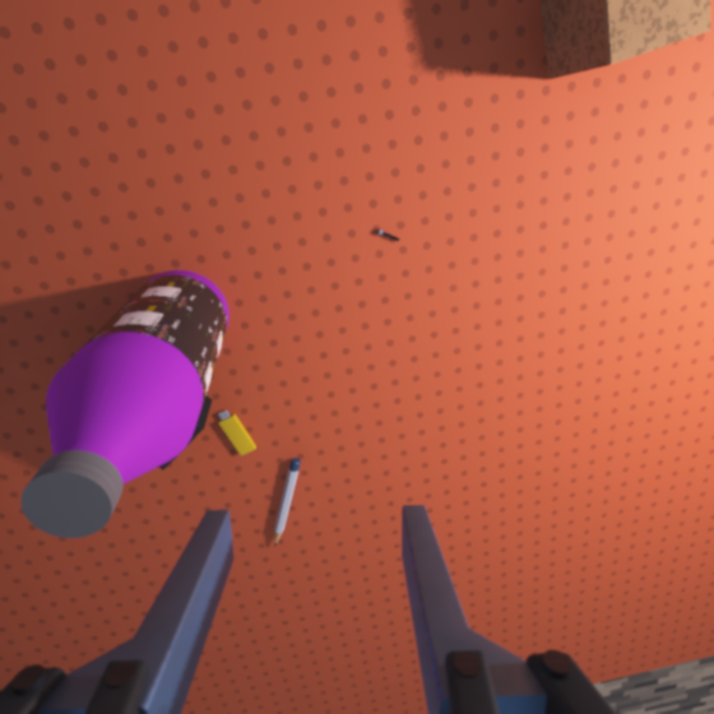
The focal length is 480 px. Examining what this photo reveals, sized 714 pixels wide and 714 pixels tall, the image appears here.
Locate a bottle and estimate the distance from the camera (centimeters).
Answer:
[126,402], 20.4 centimeters

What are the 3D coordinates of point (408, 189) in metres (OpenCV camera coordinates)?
(0.038, -0.123, 0.353)

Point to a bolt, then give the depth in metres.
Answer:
(388, 235), 0.361 metres

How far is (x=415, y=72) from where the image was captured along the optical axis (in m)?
0.32

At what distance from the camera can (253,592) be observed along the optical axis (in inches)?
19.42

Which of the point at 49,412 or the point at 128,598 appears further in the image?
the point at 128,598

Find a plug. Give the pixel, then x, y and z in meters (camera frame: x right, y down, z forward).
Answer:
(236, 432), at (-0.102, 0.064, 0.410)

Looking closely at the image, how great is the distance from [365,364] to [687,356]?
0.30 metres

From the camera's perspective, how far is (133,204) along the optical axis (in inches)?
13.10

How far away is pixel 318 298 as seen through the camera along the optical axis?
37.7 cm

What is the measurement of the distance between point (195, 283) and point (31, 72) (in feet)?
0.51

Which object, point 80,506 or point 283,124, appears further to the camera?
point 283,124

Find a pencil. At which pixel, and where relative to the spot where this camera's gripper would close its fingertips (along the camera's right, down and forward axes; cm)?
[286, 497], offset (-5.4, 8.0, 30.7)

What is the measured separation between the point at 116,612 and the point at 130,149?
0.43 m

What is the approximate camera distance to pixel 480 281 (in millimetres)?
389

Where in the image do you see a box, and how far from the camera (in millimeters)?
(615, 29), 265 millimeters

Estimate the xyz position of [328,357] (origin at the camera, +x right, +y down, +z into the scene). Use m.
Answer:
(-0.024, 0.001, 0.399)

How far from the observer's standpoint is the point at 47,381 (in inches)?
14.78

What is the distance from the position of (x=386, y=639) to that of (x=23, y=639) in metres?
0.37

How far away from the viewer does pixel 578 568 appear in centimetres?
54.4

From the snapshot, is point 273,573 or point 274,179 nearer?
point 274,179

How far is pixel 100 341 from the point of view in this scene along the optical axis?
23.0 cm
